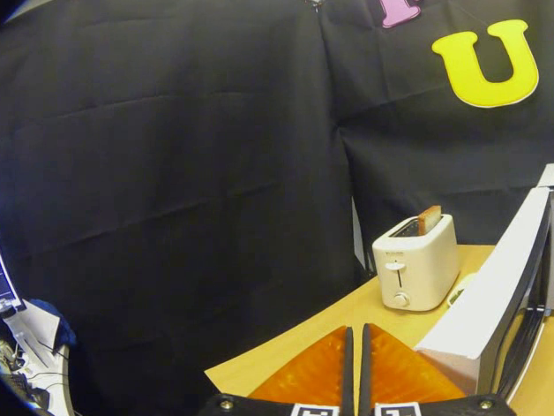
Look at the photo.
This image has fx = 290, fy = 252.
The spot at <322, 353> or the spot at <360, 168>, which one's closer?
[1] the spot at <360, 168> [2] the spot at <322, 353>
2

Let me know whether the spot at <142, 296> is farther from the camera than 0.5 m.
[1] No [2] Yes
2

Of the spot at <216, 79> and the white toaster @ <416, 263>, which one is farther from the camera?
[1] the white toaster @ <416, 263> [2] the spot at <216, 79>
2

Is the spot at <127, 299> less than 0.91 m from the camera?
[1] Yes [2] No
1

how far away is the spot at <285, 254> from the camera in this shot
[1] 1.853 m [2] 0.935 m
2

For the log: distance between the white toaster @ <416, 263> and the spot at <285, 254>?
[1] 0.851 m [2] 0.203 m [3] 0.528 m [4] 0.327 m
3

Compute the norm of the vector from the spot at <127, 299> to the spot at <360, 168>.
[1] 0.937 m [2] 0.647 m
1

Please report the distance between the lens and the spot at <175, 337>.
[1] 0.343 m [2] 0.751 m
2

